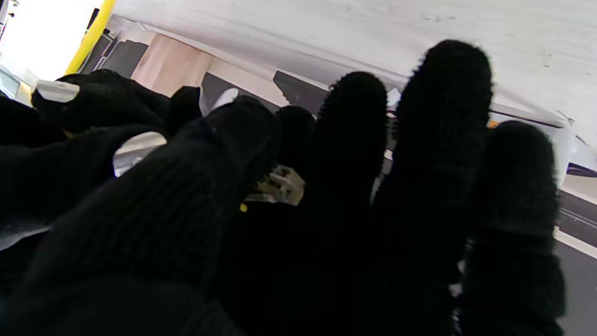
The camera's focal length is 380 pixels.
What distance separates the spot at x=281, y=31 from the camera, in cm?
36.7 centimetres.

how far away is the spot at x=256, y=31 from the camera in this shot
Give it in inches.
16.2 inches.

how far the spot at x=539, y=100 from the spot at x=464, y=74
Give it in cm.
23.7 centimetres.

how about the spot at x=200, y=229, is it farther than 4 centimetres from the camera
Yes.

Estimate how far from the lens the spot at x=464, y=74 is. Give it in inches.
3.4 inches.

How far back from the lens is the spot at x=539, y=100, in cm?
28.0 centimetres.

